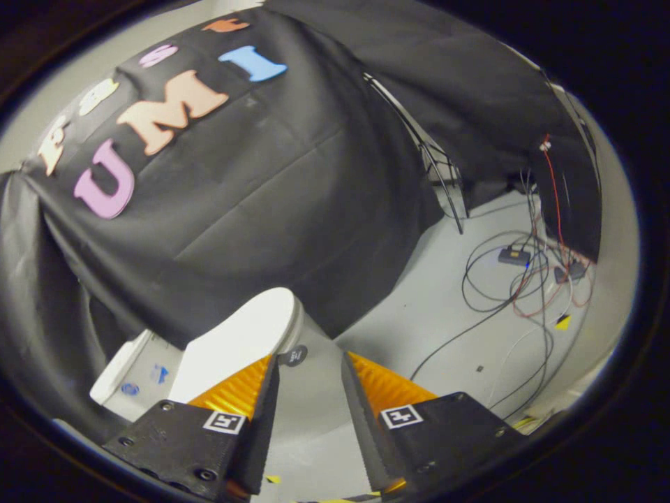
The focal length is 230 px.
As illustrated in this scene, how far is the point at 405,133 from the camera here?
29.44 inches

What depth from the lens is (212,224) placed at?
0.613 metres

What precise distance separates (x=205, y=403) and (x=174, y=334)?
85.9 centimetres

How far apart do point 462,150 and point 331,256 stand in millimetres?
711

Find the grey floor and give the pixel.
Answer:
[430,314]

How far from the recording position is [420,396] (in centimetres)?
8.0

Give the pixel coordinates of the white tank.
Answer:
(134, 374)

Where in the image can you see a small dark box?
(514,256)

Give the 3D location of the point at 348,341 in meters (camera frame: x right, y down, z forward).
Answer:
(0.047, 0.312, 0.631)

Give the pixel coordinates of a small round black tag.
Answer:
[292, 355]

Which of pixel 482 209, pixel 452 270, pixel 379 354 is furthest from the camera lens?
pixel 482 209

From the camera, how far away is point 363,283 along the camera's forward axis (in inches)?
31.64

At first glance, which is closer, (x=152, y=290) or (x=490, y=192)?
(x=152, y=290)

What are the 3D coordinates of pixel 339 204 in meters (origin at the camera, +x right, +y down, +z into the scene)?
(0.016, -0.172, 0.703)

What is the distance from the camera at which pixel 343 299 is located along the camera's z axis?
31.44 inches

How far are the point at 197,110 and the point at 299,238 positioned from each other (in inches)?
25.16

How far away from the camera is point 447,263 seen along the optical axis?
702mm

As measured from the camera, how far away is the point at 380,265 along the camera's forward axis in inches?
31.81

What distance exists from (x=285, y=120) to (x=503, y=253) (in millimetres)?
827

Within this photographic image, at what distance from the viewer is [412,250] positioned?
859mm

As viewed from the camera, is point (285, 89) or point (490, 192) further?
point (490, 192)

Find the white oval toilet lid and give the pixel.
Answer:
(239, 341)
